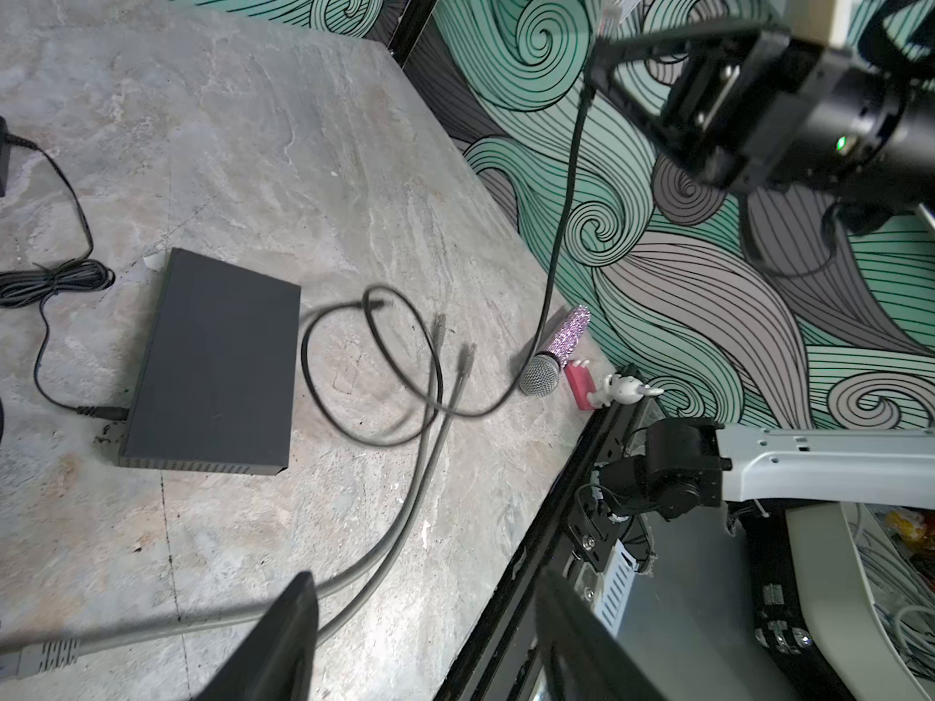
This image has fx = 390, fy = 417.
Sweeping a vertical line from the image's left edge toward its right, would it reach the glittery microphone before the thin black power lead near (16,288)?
No
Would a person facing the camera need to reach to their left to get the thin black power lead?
No
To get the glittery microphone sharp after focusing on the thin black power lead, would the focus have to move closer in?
No
